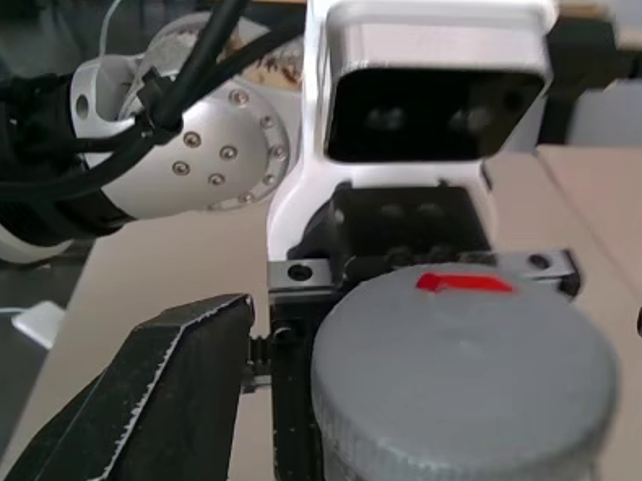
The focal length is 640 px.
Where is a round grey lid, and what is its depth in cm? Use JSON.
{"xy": [467, 385], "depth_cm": 9.5}
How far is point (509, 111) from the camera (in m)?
0.132
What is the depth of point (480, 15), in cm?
11.8
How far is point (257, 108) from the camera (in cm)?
22.4
